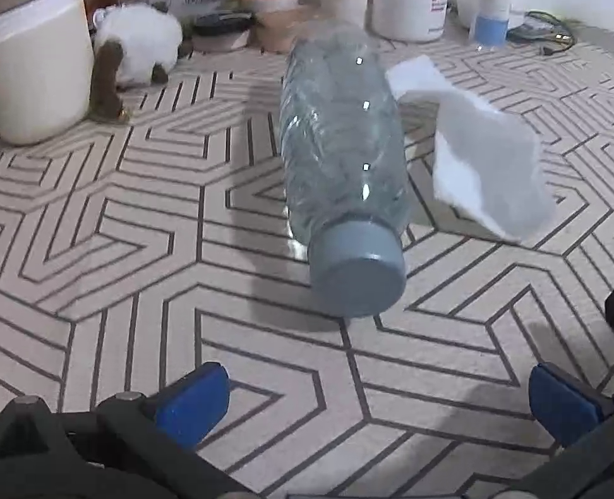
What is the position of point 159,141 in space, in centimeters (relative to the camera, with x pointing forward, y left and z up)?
(28.5, 9.4, 6.8)

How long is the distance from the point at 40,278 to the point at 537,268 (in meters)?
0.226

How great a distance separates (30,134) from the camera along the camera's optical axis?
0.285 metres

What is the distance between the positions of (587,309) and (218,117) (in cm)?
25.2

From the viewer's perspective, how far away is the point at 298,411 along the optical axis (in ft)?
0.476

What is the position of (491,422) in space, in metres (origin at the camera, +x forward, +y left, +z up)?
(0.136, -0.058, -0.056)

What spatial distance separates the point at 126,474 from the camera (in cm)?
6.6

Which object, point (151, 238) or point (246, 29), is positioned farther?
point (246, 29)

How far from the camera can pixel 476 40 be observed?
0.436 m

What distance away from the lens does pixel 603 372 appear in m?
0.147

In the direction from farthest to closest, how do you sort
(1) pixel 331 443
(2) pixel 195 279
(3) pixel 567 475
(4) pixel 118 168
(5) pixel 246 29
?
(5) pixel 246 29
(4) pixel 118 168
(2) pixel 195 279
(1) pixel 331 443
(3) pixel 567 475

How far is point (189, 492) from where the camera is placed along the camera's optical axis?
6.6 centimetres

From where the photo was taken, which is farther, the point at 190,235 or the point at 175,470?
the point at 190,235

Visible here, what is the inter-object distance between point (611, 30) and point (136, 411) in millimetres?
793

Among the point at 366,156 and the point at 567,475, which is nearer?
the point at 567,475

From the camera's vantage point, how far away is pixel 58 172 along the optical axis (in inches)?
10.43

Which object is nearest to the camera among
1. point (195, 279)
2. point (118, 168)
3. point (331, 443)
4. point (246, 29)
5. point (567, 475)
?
point (567, 475)

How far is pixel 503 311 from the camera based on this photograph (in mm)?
172

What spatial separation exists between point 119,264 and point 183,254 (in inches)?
1.18

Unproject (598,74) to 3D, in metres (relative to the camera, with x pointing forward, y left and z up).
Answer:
(0.409, -0.301, 0.191)

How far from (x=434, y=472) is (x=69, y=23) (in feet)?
1.100

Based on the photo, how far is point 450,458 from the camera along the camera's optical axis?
12.9cm

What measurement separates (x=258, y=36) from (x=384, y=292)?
345 mm
